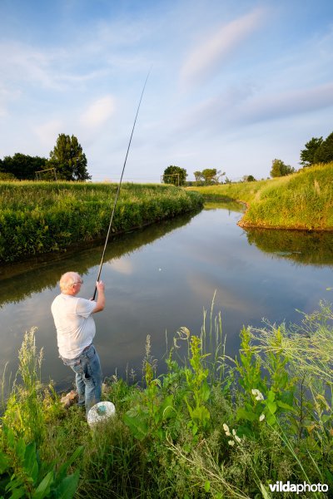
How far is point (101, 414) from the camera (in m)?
2.727
